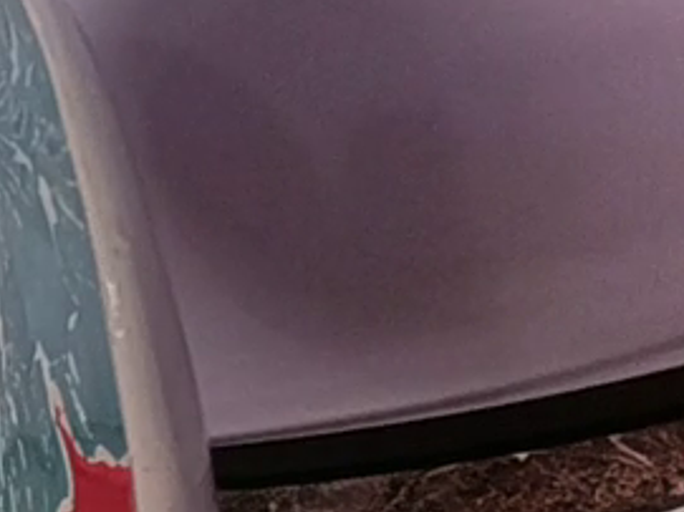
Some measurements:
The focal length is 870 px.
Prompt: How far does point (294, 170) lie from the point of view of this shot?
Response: Roughly 32.2 cm.

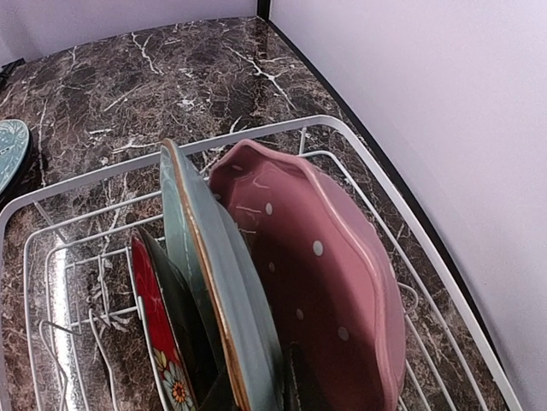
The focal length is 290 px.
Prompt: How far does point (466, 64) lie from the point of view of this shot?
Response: Roughly 24.4 cm.

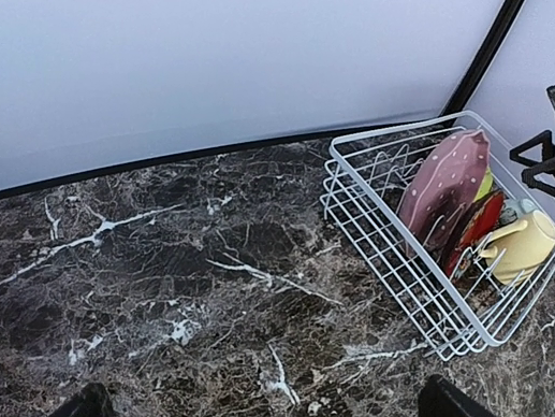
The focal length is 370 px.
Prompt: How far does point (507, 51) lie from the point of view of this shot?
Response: Roughly 67.5 cm.

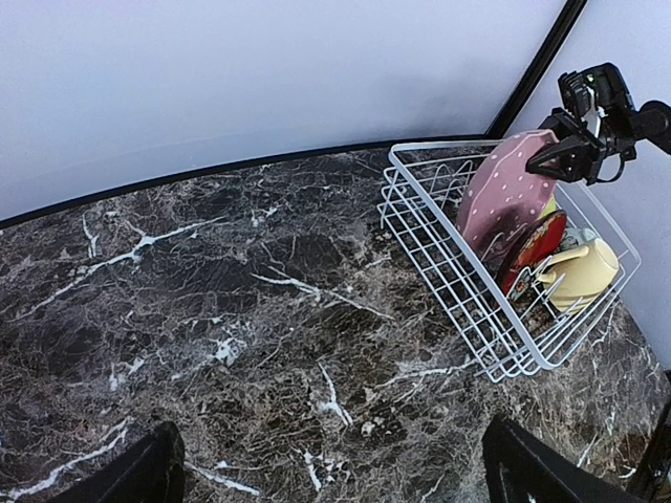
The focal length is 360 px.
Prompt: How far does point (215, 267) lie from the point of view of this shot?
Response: Roughly 38.9 cm.

